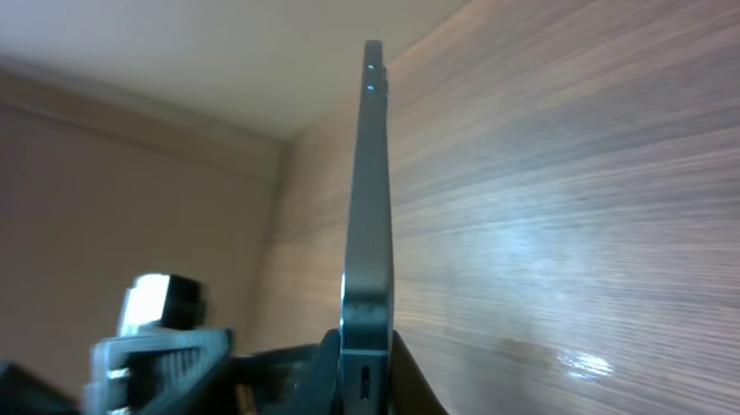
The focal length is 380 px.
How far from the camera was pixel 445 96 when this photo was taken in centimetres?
44.7

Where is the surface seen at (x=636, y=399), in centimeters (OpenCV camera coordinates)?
(15.8, 11.4, 22.6)

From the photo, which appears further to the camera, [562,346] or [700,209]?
[562,346]

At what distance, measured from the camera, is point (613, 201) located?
0.862 ft

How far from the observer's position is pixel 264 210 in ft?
3.106

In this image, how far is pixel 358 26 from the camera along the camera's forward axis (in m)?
0.518

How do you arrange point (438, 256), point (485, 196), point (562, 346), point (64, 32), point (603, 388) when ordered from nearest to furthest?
point (603, 388), point (562, 346), point (485, 196), point (438, 256), point (64, 32)

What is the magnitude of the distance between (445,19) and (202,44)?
38.6 centimetres

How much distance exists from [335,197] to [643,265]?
0.463m

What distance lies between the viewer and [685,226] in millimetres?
225

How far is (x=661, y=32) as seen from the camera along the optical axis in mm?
259

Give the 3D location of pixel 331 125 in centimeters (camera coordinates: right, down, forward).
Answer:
(-7.4, -15.7, 73.1)

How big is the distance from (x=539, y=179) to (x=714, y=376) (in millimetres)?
165

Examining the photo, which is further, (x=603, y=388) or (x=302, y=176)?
(x=302, y=176)

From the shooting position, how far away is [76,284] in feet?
2.470

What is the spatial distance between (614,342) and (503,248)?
0.360ft

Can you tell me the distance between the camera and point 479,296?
1.118 feet

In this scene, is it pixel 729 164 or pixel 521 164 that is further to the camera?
pixel 521 164

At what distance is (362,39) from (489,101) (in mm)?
245

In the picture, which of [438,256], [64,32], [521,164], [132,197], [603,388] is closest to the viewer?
[603,388]

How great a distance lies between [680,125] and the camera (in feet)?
0.780

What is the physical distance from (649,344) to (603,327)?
0.088 feet

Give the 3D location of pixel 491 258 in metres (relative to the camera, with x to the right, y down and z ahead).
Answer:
(0.108, 0.045, 0.340)
